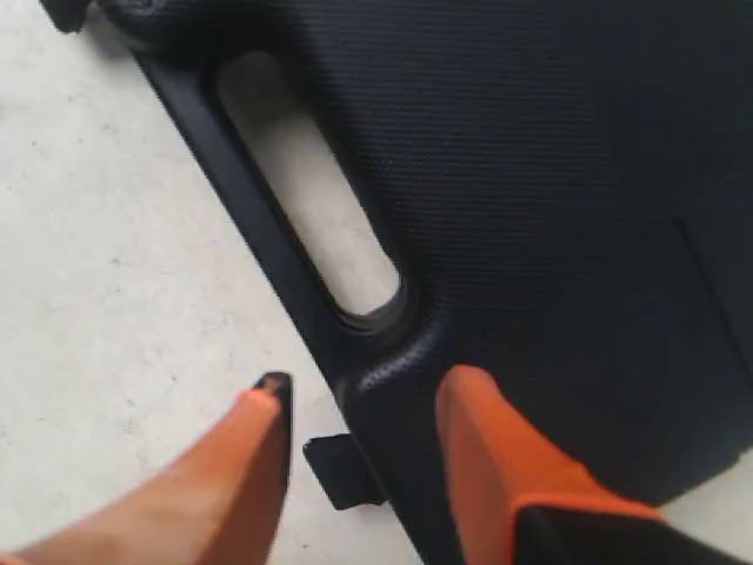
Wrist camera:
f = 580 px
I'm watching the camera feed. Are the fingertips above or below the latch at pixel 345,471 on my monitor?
Above

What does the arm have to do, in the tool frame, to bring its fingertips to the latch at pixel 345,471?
0.9cm to the left / 6.6cm down / 6.0cm forward

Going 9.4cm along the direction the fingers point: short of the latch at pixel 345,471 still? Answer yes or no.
No

